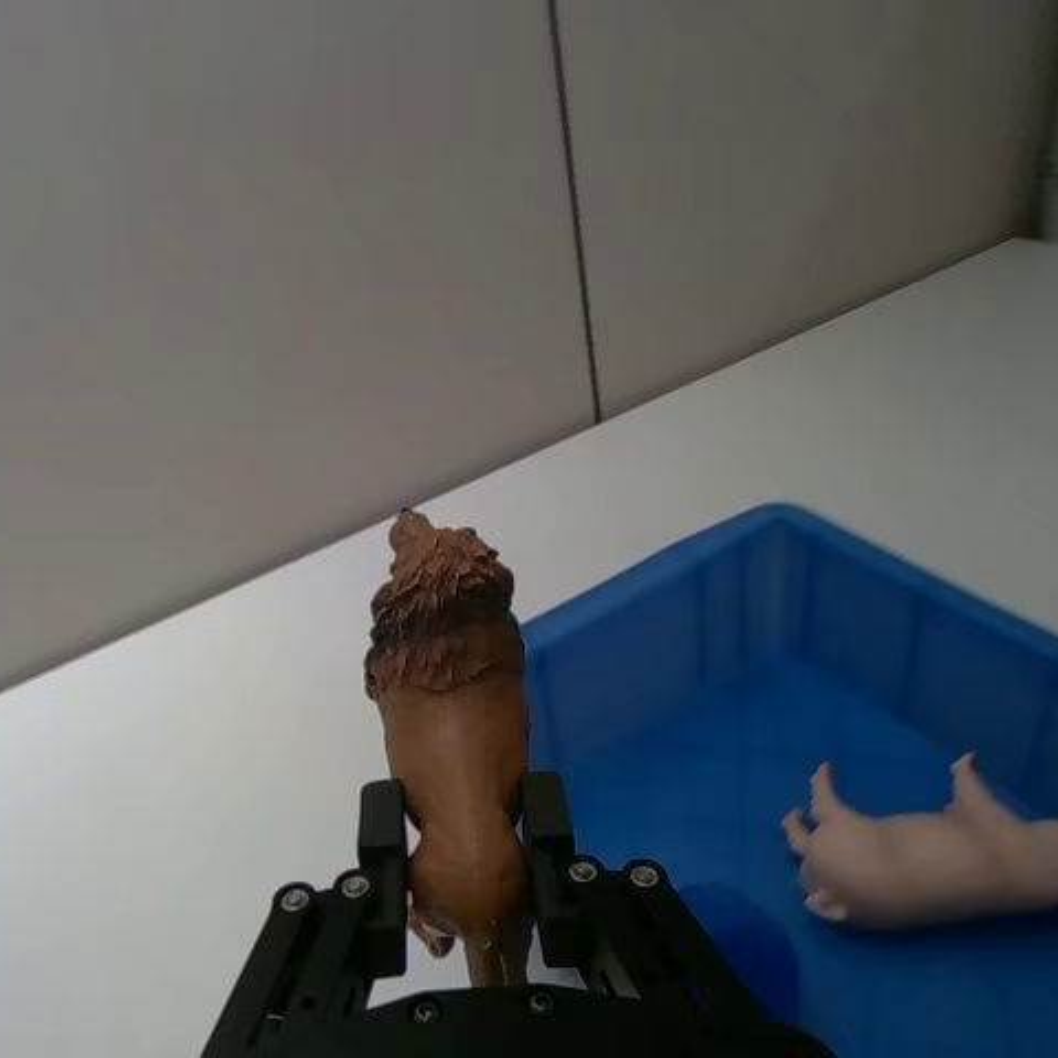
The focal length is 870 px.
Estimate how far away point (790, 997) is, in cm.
24.1
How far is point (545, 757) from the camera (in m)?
0.33
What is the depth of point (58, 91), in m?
0.37
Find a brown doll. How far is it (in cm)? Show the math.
Location: (452, 730)
Opposite edges: (435, 525), (461, 939)
Apparent size = sqrt((461 - 435)**2 + (939 - 525)**2) = 415 px
Actual size ~ 8.1 cm
Distance = focal length * actual size / apparent size = 870 * 8.1 / 415 = 17.0 cm
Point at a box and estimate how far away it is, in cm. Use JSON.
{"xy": [697, 583], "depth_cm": 33.4}
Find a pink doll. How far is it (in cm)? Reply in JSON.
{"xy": [944, 856], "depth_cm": 25.2}
